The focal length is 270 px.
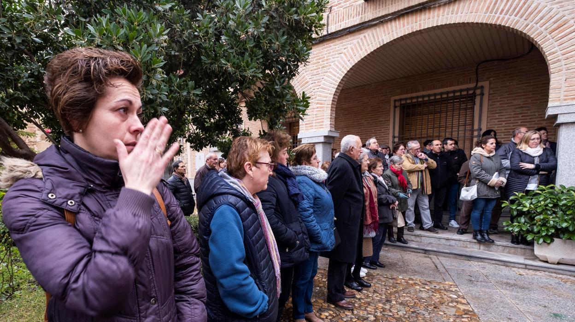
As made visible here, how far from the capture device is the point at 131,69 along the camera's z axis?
1.00 metres

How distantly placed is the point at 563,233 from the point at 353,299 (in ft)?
12.5

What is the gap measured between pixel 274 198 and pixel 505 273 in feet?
14.8

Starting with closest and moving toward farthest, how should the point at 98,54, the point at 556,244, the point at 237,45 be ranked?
the point at 98,54 < the point at 237,45 < the point at 556,244

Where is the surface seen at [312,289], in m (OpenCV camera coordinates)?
(0.28, 1.44, 3.02)

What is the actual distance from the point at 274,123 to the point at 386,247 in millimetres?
3910

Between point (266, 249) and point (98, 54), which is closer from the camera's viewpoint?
point (98, 54)

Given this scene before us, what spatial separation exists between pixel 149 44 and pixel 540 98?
30.2ft

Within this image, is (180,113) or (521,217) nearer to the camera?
(180,113)

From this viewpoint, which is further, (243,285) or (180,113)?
(180,113)

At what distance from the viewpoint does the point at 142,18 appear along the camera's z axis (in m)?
2.25

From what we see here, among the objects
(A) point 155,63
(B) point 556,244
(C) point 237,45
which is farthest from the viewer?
(B) point 556,244

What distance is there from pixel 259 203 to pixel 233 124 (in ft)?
8.06

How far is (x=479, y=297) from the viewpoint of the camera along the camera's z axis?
3645 millimetres

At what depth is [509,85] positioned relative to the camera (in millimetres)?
7504

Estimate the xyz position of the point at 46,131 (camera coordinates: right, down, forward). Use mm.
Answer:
(-3137, -381, 3502)

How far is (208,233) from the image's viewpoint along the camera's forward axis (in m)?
1.74

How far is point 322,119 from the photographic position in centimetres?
730

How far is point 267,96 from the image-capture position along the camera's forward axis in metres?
3.46

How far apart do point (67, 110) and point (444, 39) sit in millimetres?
7746

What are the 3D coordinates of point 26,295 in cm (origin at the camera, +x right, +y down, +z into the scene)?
(-329, 169, 338)

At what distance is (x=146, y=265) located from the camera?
100 centimetres

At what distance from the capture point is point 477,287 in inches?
156
